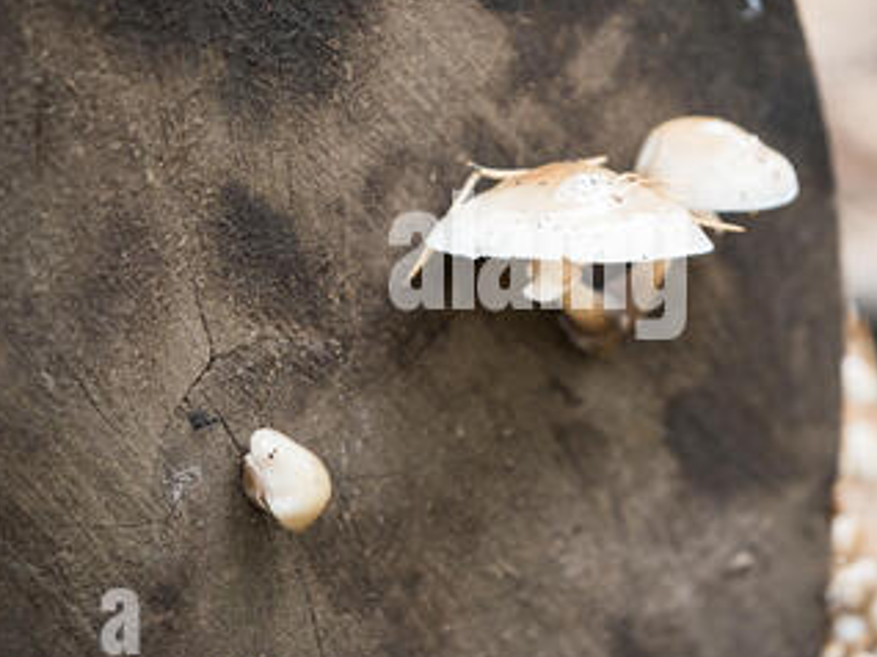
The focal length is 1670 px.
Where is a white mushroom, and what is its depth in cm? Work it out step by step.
Location: (569, 230)
Edge pixels: (437, 224), (710, 241)
Span in pixels = √((710 − 437)² + (241 − 224)²) = 274 px
Actual span ≈ 4.9 cm
Depth = focal length × actual span ÷ span in pixels = 1670 × 4.9 ÷ 274 = 29.9 cm
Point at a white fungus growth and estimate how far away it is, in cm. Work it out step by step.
Location: (715, 167)
Edge pixels: (643, 147), (798, 189)
Span in pixels = √((798 − 643)² + (189 − 147)²) = 161 px
Actual span ≈ 3.1 cm
Depth = focal length × actual span ÷ span in pixels = 1670 × 3.1 ÷ 161 = 32.2 cm
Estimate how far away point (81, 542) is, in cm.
29.6
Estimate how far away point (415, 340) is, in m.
0.328
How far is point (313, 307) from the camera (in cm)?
31.4
